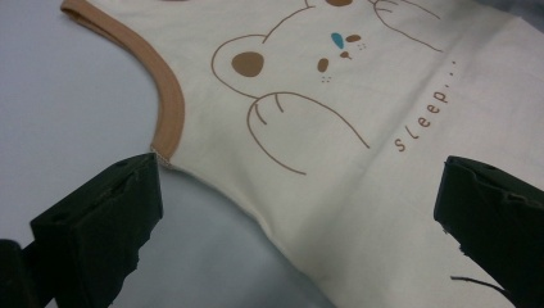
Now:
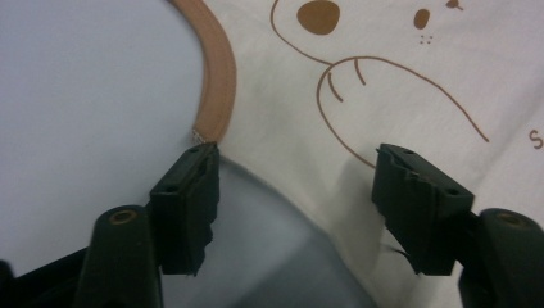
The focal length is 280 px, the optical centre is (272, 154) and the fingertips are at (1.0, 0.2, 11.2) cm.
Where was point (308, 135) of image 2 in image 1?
[241, 149]
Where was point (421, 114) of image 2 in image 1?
[322, 131]
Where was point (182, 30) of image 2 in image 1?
[141, 74]
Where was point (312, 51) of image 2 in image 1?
[243, 89]
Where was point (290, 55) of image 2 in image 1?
[226, 92]
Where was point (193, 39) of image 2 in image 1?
[150, 82]
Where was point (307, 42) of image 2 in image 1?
[239, 83]
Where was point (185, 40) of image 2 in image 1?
[143, 82]
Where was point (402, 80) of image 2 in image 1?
[309, 108]
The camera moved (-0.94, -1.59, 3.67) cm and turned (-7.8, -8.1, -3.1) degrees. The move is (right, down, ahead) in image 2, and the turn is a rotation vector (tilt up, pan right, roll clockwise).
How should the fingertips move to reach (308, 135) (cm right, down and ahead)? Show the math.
Match in image 1: (241, 149)
Lens distortion: small
Without the rotation = (241, 149) rotated by (7.8, 8.1, 3.1) degrees = (282, 110)
Parallax in x = 282 - 308 = -26 px
Pixels from centre = 282 - 272 = 10 px
Depth = (focal length * move right - pixels from centre * move ahead) / parallax = (280 * (-0.94) - 10 * 3.67) / (-26) = (-263.2 - 36.7) / (-26) = -299.9 / (-26) = 11.5 cm
Right of the camera = (x - centre x) * depth / focal length = (308 - 272) * 11.5 / 280 = 1.5 cm
Down from the camera = (y - centre y) * depth / focal length = (135 - 154) * 11.5 / 280 = -0.8 cm
Offset = (right, down, depth) - fingertips = (1.5, -0.8, 11.5) - (1.0, 0.2, 11.2) = (0.5, -1.0, 0.3) cm
Is that point where the fingertips would close? maybe
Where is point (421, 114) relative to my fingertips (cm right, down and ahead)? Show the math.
Match in image 1: (322, 131)
Lens distortion: small
Without the rotation = (322, 131) rotated by (7.8, 8.1, 3.1) degrees = (368, 94)
Parallax in x = 368 - 421 = -53 px
Pixels from centre = 368 - 272 = 96 px
Depth = (focal length * move right - pixels from centre * move ahead) / parallax = (280 * (-0.94) - 96 * 3.67) / (-53) = (-263.2 - 352.32) / (-53) = -615.52 / (-53) = 11.6 cm
Right of the camera = (x - centre x) * depth / focal length = (421 - 272) * 11.6 / 280 = 6.2 cm
Down from the camera = (y - centre y) * depth / focal length = (114 - 154) * 11.6 / 280 = -1.7 cm
Offset = (right, down, depth) - fingertips = (6.2, -1.7, 11.6) - (1.0, 0.2, 11.2) = (5.2, -1.9, 0.4) cm
Is that point where the fingertips would close? no
